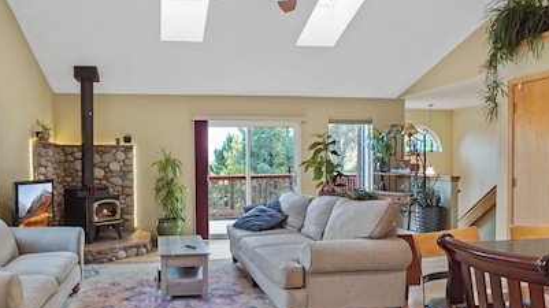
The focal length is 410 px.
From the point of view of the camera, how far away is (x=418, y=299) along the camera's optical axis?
12.9 ft

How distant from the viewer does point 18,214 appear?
3856mm

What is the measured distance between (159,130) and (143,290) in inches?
124

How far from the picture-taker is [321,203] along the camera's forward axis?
169 inches

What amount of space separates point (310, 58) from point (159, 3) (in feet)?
7.43

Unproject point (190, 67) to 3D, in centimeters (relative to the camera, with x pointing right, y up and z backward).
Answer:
(-121, 122, -582)

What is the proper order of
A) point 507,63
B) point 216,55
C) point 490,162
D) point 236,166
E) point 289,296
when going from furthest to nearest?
1. point 490,162
2. point 236,166
3. point 216,55
4. point 507,63
5. point 289,296

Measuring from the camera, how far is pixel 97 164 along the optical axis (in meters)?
5.95

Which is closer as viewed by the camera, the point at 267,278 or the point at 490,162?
the point at 267,278

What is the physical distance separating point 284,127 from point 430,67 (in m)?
2.32

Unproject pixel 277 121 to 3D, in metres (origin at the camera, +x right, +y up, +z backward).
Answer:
(0.01, 0.53, -6.88)

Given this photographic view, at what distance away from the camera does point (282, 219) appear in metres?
4.67

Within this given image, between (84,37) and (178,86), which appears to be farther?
(178,86)

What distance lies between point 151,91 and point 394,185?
4.46 m

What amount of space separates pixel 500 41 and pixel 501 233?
6.31ft

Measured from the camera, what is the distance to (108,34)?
499cm

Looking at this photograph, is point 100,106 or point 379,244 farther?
point 100,106

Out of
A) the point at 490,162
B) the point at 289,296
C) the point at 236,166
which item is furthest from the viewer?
the point at 490,162

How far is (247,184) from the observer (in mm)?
6905

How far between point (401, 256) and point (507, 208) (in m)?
1.86

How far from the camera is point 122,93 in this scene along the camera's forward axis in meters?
6.20

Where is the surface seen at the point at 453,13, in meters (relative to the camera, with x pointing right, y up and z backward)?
(2.12, 1.69, -5.50)

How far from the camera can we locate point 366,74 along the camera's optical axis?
258 inches
